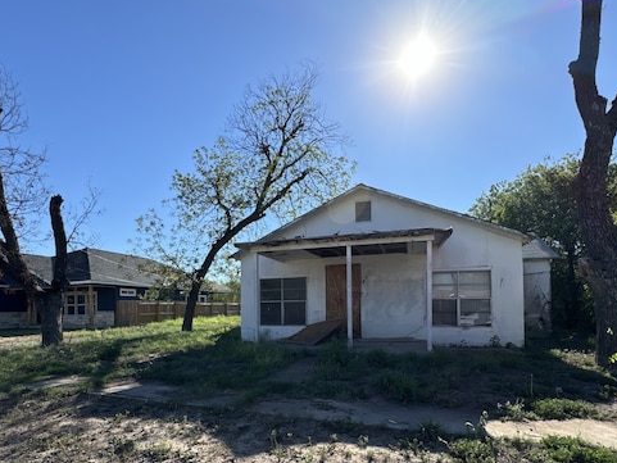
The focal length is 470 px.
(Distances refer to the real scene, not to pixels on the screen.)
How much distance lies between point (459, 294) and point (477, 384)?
503 cm

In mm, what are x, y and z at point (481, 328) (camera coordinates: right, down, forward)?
(4457, 2516, 11950)

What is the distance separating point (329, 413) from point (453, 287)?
24.3 ft

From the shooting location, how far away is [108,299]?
86.8ft

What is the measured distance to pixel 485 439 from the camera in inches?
188

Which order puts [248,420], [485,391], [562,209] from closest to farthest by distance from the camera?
[248,420] → [485,391] → [562,209]

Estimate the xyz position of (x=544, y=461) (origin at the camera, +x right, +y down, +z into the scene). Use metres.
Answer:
(2.17, 2.11, 4.25)

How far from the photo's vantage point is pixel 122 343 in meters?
13.7

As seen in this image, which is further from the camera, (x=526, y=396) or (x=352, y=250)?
(x=352, y=250)

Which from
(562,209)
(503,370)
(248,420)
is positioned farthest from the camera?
(562,209)

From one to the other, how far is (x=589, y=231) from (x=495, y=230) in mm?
2440

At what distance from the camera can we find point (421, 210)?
513 inches

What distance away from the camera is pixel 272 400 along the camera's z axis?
6.70 m

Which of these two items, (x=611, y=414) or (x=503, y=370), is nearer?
(x=611, y=414)

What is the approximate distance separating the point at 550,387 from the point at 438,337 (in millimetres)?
5024

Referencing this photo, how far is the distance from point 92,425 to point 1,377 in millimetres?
4071

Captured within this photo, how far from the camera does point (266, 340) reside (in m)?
13.3

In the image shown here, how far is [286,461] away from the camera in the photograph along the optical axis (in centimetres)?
446

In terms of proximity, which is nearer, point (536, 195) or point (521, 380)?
point (521, 380)

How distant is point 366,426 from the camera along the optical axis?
5.35m

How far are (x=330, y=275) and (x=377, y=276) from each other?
1.39m

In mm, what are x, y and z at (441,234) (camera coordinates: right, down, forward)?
(3055, 66, 10669)

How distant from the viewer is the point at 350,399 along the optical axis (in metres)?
6.74
